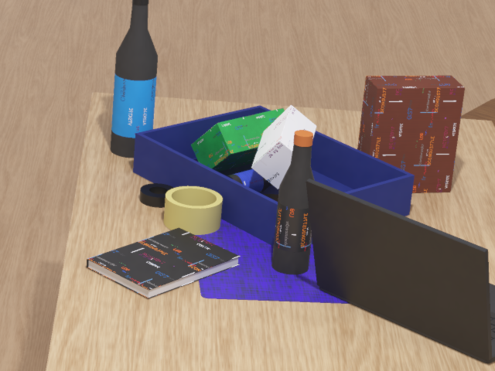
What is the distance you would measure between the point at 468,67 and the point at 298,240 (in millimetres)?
3422

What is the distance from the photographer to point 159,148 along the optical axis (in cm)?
312.1

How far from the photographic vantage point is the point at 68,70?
5.75m

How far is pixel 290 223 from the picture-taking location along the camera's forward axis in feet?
9.23

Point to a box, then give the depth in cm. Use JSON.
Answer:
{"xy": [233, 141], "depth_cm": 314.8}

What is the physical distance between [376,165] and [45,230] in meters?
1.62

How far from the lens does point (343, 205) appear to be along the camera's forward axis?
2.66 m

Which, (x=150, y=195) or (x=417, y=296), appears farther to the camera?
(x=150, y=195)

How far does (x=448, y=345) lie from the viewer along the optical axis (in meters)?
2.66

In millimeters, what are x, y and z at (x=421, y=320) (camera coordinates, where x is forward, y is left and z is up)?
(2668, -261, -202)

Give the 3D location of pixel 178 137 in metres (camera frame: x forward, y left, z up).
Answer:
(3.228, 0.125, 0.086)

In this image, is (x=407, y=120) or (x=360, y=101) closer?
(x=407, y=120)

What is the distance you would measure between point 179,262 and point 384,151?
53.0 cm

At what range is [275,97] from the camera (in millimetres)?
5682

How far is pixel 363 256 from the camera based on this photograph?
2.68 metres

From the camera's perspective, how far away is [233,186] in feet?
9.81

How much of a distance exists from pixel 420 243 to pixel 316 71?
341.4 centimetres

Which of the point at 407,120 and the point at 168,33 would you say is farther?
the point at 168,33
